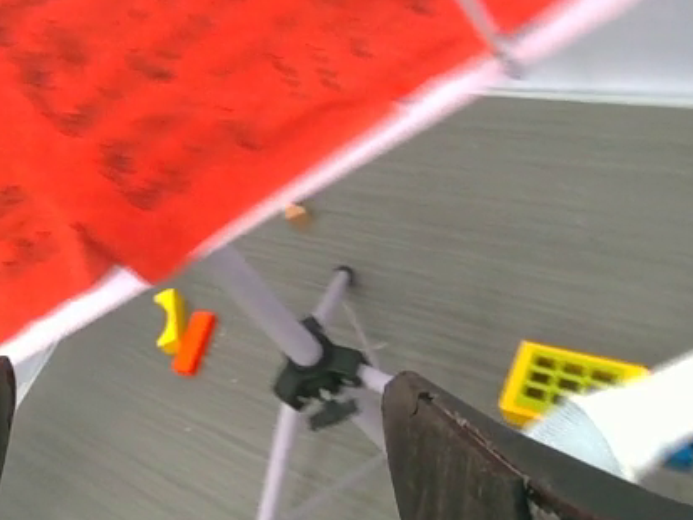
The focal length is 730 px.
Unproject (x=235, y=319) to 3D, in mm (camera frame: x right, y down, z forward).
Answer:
(-129, 69, 828)

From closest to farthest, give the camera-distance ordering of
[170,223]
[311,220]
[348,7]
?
1. [348,7]
2. [170,223]
3. [311,220]

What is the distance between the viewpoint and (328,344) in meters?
0.466

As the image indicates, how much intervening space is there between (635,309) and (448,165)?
258 mm

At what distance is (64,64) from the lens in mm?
214

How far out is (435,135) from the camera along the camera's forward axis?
34.31 inches

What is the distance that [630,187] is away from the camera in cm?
74.5

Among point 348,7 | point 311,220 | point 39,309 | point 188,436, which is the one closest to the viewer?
point 348,7

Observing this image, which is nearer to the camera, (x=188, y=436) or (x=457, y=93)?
(x=457, y=93)

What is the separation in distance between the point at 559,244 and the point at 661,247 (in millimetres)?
84

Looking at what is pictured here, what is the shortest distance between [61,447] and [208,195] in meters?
0.687

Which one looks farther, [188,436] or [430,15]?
[188,436]

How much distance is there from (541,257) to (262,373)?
30.1 centimetres

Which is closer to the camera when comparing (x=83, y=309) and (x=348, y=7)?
(x=348, y=7)

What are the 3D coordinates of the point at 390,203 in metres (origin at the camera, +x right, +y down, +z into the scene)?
(0.045, -0.062, 0.840)

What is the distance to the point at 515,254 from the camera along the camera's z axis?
749mm

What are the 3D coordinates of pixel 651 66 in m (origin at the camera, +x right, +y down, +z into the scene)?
(0.290, -0.187, 0.778)

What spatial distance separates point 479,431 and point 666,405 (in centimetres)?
30.4

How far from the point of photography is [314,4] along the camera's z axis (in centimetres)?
22.5

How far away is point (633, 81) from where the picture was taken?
800 mm

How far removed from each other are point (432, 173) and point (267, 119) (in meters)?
0.617

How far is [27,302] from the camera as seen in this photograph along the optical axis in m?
0.274

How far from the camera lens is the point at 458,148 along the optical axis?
2.783 ft
